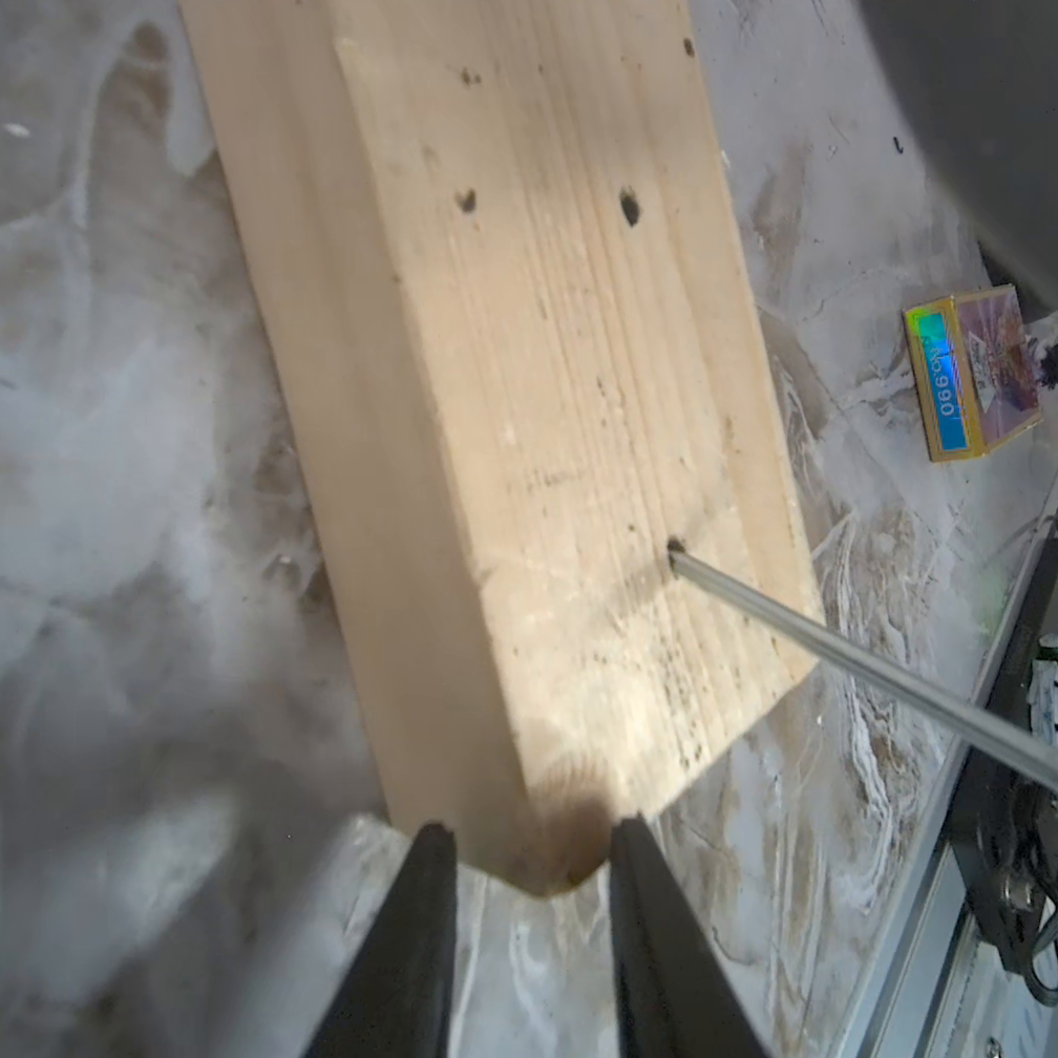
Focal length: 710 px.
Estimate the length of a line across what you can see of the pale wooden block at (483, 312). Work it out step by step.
Real size ≈ 8.4 cm
Endpoints: (277, 365), (741, 248)
Size in the image = √((741 - 277)² + (365 - 248)²) = 479 px
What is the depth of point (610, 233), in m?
0.109
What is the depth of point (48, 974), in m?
0.085
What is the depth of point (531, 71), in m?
0.102
